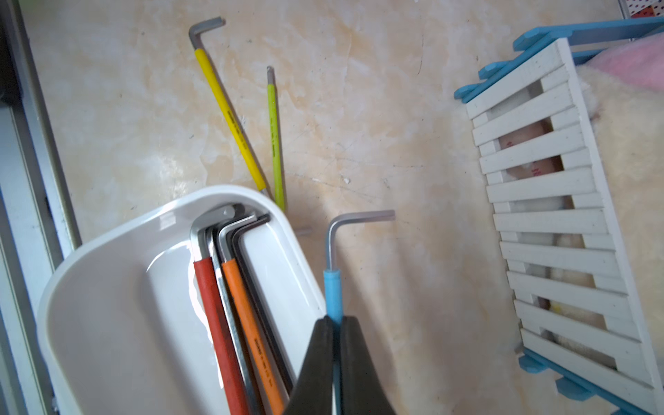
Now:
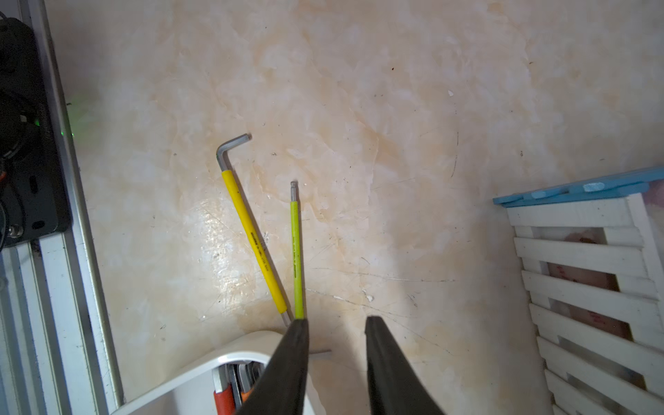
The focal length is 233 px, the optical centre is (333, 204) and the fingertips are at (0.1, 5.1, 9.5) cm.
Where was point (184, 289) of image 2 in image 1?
[157, 170]
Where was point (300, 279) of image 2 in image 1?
[279, 160]
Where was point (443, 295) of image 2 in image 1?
[412, 179]
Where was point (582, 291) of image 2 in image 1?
[525, 145]
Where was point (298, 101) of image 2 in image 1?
out of view
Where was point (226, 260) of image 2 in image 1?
[201, 141]
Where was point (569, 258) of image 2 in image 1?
[515, 122]
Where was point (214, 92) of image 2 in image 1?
out of view
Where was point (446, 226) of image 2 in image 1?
[414, 117]
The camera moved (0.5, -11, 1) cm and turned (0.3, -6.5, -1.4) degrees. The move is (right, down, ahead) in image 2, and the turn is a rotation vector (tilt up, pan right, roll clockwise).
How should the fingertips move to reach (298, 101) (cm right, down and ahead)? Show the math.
Same point in image 1: out of view, so can't triangulate
Depth ≈ 24.8 cm
Right of the camera ≈ -3.7 cm
Down from the camera ≈ -10.2 cm
From the fingertips = (right, down, depth) − fingertips = (-3.7, -10.2, 24.8) − (0.1, 5.1, 9.5) = (-3.8, -15.3, 15.3) cm
Would closing now pinch that exact spot? no
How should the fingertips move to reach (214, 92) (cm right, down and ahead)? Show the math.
Same point in image 1: out of view, so can't triangulate
Depth ≈ 24.3 cm
Right of the camera ≈ -12.5 cm
Down from the camera ≈ -11.0 cm
From the fingertips = (right, down, depth) − fingertips = (-12.5, -11.0, 24.3) − (0.1, 5.1, 9.5) = (-12.6, -16.1, 14.8) cm
Would closing now pinch that exact spot? no
